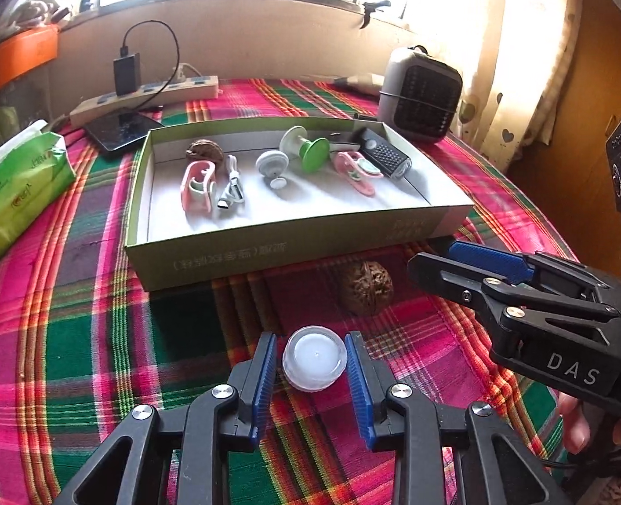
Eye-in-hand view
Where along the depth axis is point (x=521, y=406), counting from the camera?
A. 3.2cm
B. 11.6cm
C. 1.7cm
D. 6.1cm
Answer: B
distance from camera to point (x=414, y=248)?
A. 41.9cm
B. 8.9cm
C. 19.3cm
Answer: C
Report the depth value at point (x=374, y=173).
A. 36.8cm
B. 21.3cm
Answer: B
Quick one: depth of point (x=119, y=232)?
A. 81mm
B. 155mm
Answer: B
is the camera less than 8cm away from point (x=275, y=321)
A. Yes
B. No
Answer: B
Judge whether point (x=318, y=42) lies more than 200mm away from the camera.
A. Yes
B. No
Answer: A
